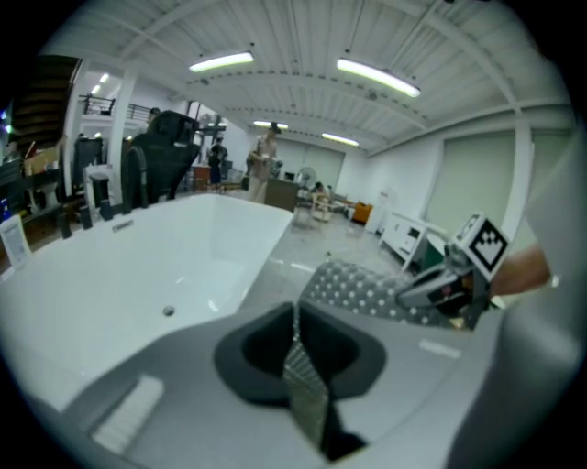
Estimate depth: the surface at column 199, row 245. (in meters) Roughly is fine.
0.9 metres.
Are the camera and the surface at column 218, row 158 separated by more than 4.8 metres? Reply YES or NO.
NO.
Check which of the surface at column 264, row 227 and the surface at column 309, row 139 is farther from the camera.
The surface at column 309, row 139.
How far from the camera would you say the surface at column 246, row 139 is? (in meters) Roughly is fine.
4.8 metres.
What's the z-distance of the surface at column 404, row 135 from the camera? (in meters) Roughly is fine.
2.8 metres.
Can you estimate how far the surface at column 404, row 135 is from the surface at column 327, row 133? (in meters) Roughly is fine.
2.5 metres.
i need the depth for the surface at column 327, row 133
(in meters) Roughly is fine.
4.1 metres.
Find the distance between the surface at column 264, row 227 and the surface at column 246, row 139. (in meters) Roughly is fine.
5.7 metres.
